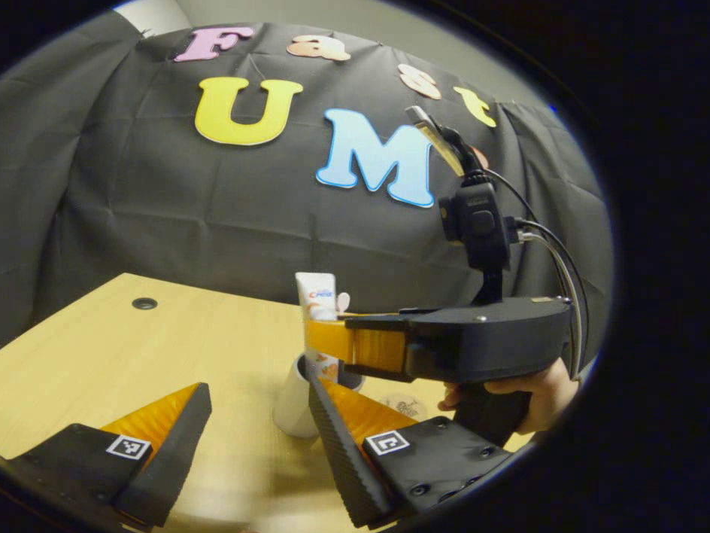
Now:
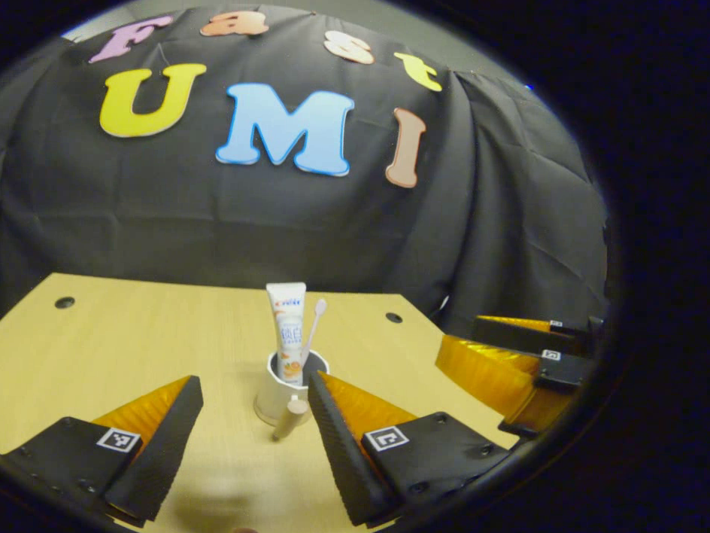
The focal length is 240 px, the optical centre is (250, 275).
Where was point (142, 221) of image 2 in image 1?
[231, 231]
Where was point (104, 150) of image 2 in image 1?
[199, 153]
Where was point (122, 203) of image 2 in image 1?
[212, 209]
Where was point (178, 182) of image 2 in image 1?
[276, 195]
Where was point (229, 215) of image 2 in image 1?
[324, 236]
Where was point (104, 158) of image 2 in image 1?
[199, 161]
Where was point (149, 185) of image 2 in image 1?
[244, 194]
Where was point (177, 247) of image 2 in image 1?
[265, 264]
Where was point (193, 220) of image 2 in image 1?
[287, 237]
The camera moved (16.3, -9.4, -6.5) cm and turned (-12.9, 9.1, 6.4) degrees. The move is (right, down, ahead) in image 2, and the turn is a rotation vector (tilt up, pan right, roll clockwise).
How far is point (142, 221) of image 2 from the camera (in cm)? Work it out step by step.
In image 1: (231, 231)
Lens distortion: too large to triangulate
Estimated depth ~ 72.1 cm
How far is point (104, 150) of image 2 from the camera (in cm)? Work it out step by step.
In image 1: (199, 153)
Lens distortion: too large to triangulate
Estimated depth ~ 59.8 cm
